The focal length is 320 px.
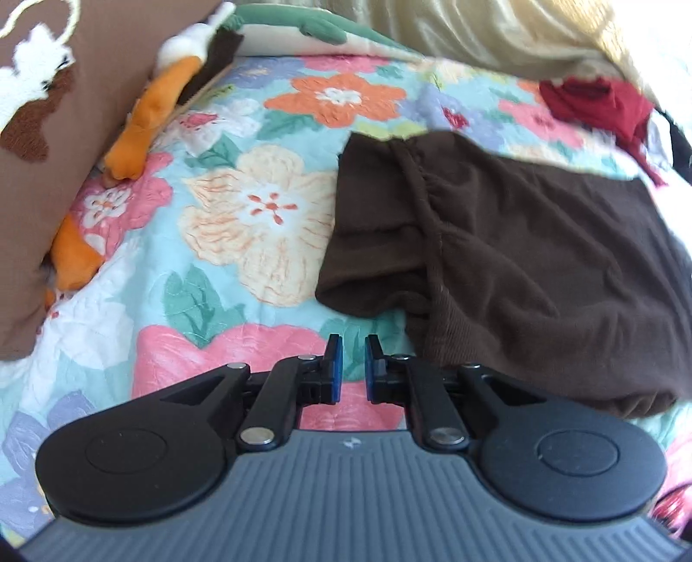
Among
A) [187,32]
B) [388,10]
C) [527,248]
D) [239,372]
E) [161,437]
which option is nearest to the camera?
[161,437]

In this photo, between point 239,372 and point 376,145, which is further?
point 376,145

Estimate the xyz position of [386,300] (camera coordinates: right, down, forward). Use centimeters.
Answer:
(2.4, 2.1, 21.1)

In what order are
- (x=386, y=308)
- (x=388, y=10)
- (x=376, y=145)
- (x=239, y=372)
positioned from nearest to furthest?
(x=239, y=372), (x=386, y=308), (x=376, y=145), (x=388, y=10)

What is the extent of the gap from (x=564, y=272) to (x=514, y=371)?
10.9 centimetres

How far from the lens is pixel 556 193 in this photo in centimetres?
26.0

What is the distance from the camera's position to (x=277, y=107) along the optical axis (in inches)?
14.18

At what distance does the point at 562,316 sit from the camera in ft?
0.663

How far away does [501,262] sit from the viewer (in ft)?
0.689

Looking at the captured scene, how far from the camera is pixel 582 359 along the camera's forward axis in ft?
0.594

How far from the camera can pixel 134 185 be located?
0.254 metres

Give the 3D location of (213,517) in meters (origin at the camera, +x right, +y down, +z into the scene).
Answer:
(-0.022, 0.040, 0.037)

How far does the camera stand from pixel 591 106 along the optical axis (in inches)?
16.34

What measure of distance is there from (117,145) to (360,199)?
24.1 centimetres

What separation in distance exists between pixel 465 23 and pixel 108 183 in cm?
85.1

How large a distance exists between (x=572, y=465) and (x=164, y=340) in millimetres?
183

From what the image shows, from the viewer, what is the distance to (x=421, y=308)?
202 mm

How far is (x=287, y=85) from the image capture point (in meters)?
0.403

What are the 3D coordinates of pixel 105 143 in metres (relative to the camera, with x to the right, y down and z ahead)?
(-0.243, -0.125, 0.236)

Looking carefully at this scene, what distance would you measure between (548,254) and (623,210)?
15.1cm

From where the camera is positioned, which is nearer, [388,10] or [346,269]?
[346,269]

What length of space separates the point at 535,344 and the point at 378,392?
0.146 metres
